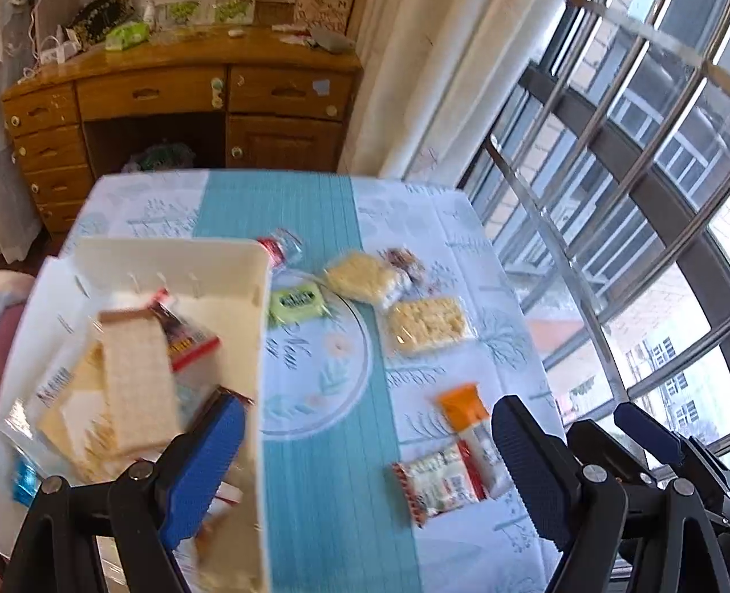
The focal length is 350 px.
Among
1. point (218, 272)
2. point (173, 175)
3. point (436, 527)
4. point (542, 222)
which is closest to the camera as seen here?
point (436, 527)

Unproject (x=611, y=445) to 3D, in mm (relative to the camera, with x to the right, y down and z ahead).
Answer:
(108, 64, 116)

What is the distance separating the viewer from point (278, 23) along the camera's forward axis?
0.99 metres

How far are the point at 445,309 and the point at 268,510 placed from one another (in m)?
0.28

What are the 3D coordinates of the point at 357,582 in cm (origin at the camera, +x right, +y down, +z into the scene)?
(-0.6, 25.0, 23.3)

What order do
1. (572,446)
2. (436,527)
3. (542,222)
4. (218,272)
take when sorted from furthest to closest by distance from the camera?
(542,222), (218,272), (436,527), (572,446)

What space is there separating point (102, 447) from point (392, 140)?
0.56 metres

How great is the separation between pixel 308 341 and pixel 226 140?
803 millimetres

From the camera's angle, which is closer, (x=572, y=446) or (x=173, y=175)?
(x=572, y=446)

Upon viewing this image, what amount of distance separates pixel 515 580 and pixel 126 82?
4.126 feet

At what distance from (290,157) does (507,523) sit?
1016 mm

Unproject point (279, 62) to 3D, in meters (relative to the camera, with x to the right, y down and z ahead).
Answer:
(-0.215, -0.595, 0.731)

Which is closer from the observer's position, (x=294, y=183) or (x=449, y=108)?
(x=449, y=108)

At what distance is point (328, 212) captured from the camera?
1.616 ft

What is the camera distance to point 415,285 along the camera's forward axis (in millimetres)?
417

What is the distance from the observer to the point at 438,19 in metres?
0.37

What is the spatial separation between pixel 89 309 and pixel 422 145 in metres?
0.52

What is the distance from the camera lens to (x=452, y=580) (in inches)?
9.71

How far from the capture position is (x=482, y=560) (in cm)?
26.3

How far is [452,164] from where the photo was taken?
55.4cm

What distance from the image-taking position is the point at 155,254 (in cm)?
30.5

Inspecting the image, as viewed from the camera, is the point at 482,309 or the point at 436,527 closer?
the point at 436,527

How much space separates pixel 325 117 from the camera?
887mm
